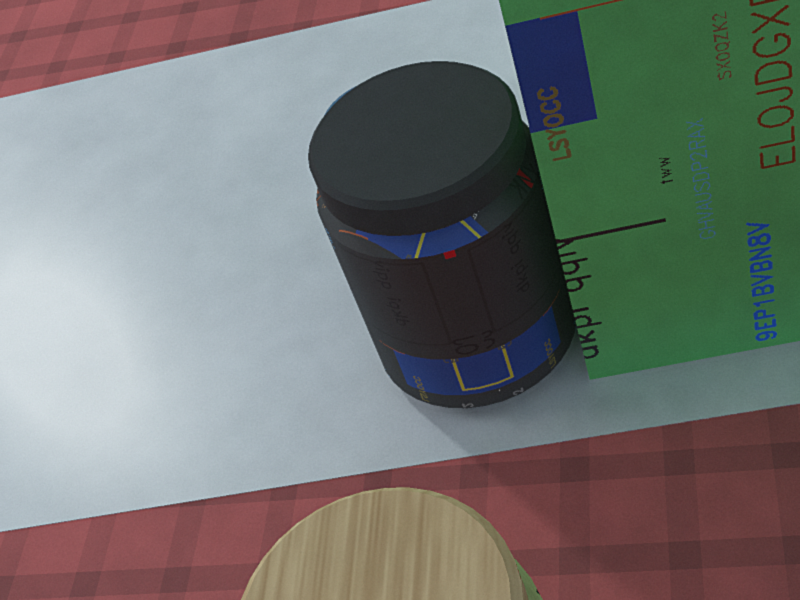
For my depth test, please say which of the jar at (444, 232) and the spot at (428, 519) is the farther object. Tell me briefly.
The jar at (444, 232) is the more distant one.
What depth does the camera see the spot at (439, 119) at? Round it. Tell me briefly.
Estimated at 39 cm.
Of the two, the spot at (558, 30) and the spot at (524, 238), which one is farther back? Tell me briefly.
the spot at (524, 238)
